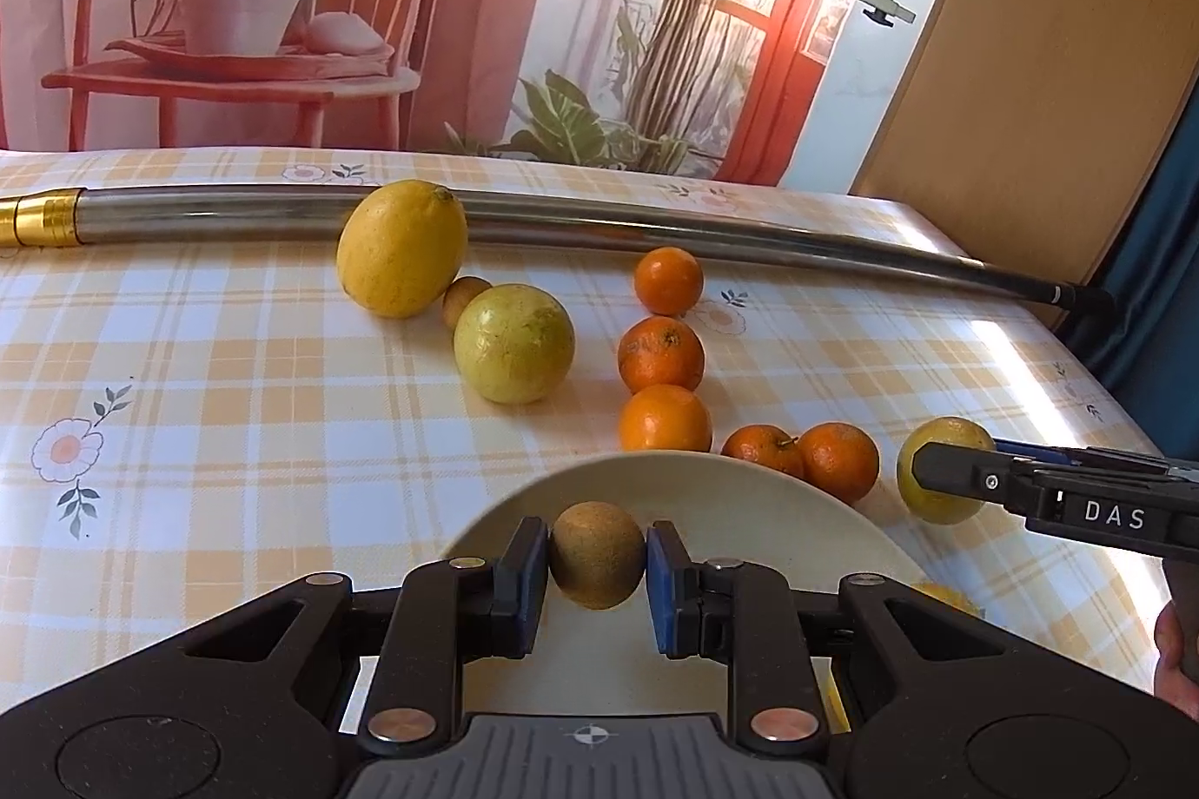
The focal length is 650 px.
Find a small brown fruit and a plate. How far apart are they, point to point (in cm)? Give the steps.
Small brown fruit: at (597, 543), depth ≈ 13.6 cm
Plate: at (597, 664), depth ≈ 18.3 cm
Offset across the image ≈ 5.1 cm
Depth offset = 18.3 - 13.6 = 4.7 cm
Straight-line distance = sqrt(offset across the image^2 + depth offset^2) = sqrt(5.1^2 + 4.7^2) = 6.9 cm
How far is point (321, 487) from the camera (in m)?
0.210
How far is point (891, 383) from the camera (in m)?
0.355
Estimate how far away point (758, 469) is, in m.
0.230
